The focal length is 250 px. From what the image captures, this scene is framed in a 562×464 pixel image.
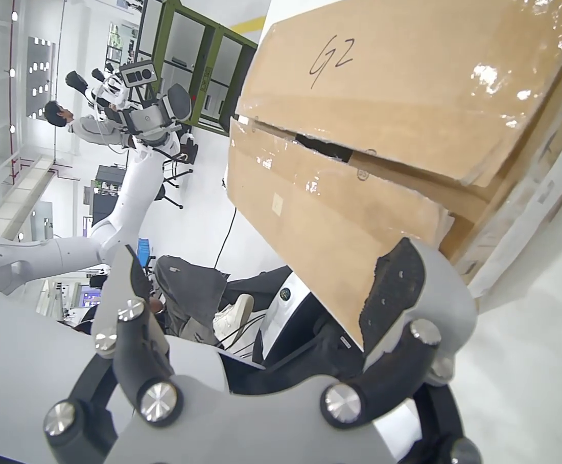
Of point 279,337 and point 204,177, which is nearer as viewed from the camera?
point 279,337

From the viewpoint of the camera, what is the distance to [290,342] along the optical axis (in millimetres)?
875

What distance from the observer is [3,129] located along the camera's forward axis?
436.0 centimetres

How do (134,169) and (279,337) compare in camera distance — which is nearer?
(134,169)

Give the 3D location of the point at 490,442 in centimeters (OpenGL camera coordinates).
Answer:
(21.1, -21.0, -22.7)

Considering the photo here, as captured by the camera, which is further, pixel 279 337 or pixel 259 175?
pixel 279 337

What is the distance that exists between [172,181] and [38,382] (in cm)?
368.6

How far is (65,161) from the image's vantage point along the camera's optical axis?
490.8 centimetres

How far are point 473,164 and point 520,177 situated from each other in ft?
0.09

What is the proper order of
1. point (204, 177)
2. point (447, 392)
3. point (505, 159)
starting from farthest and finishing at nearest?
point (204, 177) > point (505, 159) > point (447, 392)

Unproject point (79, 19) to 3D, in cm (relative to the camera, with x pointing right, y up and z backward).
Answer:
(-400.8, 427.5, -424.5)

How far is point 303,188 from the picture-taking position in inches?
9.01

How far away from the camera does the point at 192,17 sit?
140.0 centimetres

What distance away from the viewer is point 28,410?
27.5 centimetres

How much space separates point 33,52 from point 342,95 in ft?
24.42

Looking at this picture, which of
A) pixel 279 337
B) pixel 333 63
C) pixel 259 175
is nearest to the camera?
pixel 333 63

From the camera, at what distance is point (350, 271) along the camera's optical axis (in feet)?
0.63

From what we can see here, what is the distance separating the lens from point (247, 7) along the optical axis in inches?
84.11

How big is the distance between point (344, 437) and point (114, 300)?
0.275ft

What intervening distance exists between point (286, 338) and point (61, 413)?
87.3 cm

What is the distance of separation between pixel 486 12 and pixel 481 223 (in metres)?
0.11

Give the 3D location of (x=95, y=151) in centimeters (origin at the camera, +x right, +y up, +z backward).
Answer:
(-412.4, 177.3, -500.9)

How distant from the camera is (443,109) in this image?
12.9 cm
